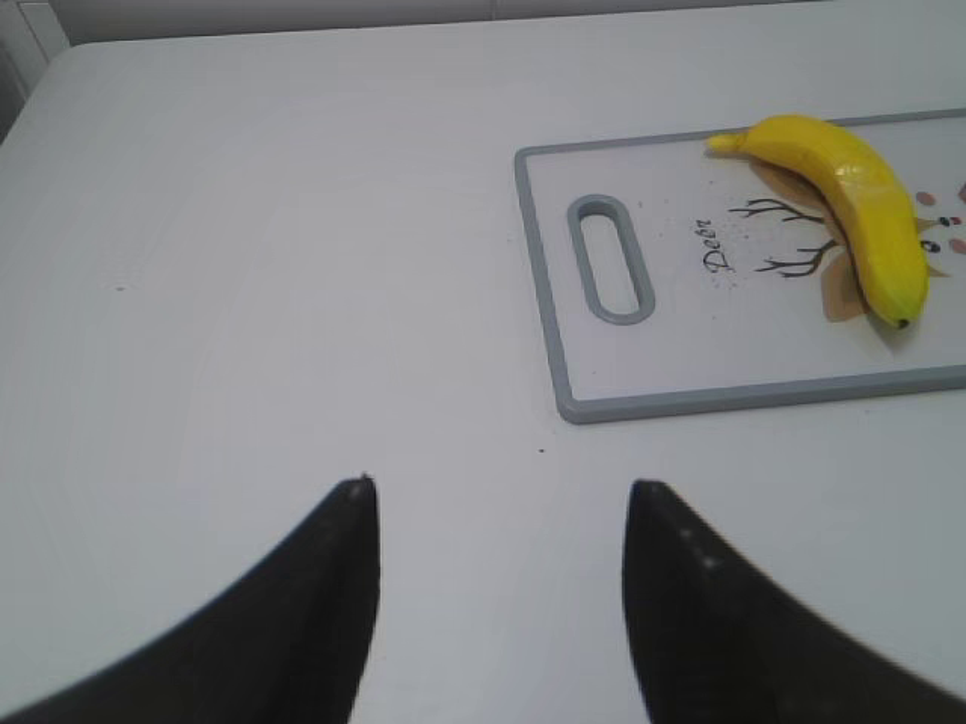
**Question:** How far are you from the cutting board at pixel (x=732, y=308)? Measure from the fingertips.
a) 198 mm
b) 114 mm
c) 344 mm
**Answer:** c

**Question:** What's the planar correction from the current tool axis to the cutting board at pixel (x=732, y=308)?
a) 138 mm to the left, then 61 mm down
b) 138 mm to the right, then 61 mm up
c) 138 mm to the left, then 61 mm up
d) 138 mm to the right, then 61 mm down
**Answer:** d

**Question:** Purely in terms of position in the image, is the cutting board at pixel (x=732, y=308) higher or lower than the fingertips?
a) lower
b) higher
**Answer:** b

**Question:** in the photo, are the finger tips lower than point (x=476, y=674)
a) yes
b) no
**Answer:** b

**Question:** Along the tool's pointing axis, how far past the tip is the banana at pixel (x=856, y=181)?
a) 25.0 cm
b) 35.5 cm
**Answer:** b

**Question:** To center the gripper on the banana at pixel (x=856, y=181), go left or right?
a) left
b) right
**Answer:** b

